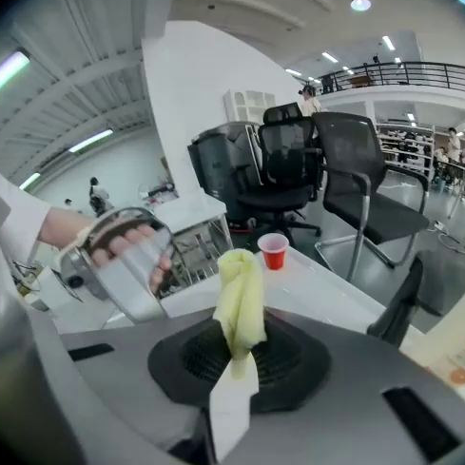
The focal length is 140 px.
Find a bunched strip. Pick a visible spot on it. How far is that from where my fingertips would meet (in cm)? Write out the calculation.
Where the fingertips would meet: pixel (236, 301), depth ≈ 10.7 cm
Bunched strip: pixel (241, 304), depth ≈ 8.6 cm
Forward = object depth - fingertip depth = 8.6 - 10.7 = -2.1 cm
Right of the fingertips ≈ 0.4 cm
Down from the fingertips ≈ -0.8 cm
Distance = √(forward² + right² + down²) = √((-2.1)² + 0.4² + (-0.8)²) = 2.3 cm
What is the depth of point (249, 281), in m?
0.096
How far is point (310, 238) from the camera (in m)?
1.175
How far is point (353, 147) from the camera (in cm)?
64.7
